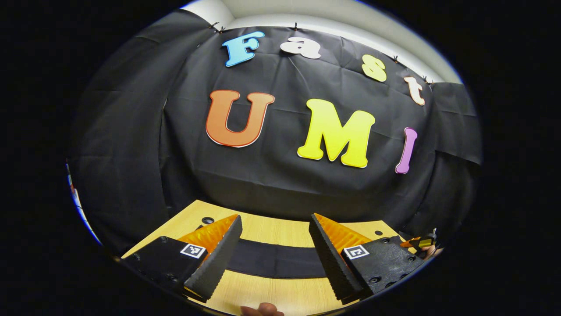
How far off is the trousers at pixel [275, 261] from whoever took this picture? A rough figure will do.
about 319 millimetres
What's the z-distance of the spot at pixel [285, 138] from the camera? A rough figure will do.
about 573 millimetres
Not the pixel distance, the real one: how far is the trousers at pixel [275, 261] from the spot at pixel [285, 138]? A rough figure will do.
about 515 millimetres
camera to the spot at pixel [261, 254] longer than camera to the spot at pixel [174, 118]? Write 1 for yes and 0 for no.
0
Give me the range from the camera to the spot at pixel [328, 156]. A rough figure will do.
about 572 millimetres
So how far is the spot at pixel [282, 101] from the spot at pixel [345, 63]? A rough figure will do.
about 466 millimetres
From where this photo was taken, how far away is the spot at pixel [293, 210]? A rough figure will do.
about 604 millimetres
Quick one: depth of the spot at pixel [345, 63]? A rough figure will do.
about 524 millimetres
